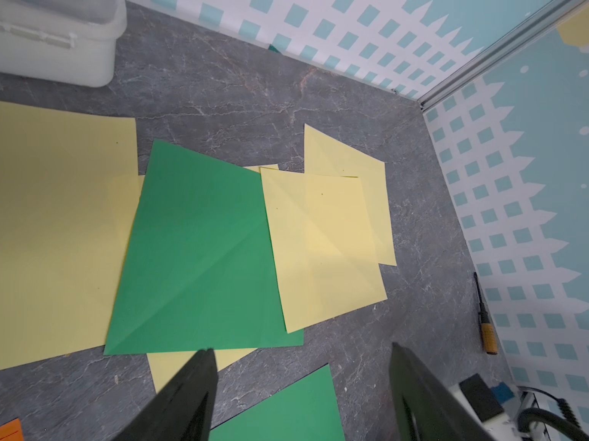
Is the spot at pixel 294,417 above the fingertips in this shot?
no
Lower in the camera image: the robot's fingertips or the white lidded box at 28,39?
the robot's fingertips
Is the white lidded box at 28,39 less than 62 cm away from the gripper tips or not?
yes
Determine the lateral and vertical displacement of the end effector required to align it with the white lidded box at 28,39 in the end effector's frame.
left by 18.8 cm, up by 11.4 cm
